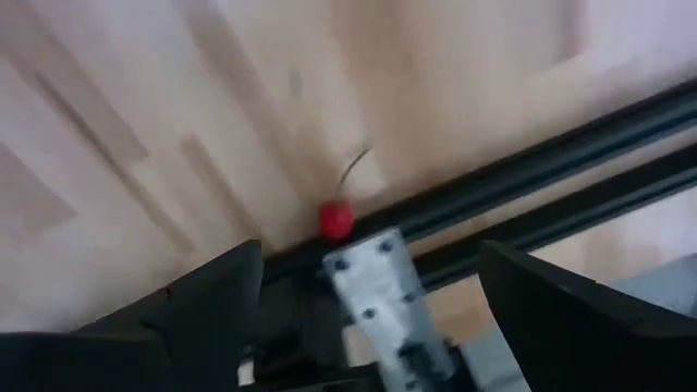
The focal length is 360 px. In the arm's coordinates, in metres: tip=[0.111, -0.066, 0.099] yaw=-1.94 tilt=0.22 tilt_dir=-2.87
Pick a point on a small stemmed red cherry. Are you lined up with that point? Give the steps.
Small stemmed red cherry: at (334, 219)
Where the gripper would land: (339, 127)
Gap right in the image ~ -0.005 m
Gap up in the image ~ -0.053 m
Image right, in the arm's axes = (cos(yaw), sin(yaw)) = (cos(-1.94), sin(-1.94)) = (-0.361, -0.933)
Image up, in the arm's axes = (-sin(yaw), cos(yaw)) = (0.933, -0.361)
Move = gap right * image right + gap up * image up = -0.005 * (-0.361, -0.933) + (-0.053) * (0.933, -0.361) = (-0.048, 0.024) m
Target = tip + move = (0.111, -0.066) + (-0.048, 0.024) = (0.063, -0.042) m
Distance to move = sqrt((-0.048)**2 + 0.024**2) = 0.054 m
Lined up (within 0.02 m)? 0.054 >= 0.02, so no
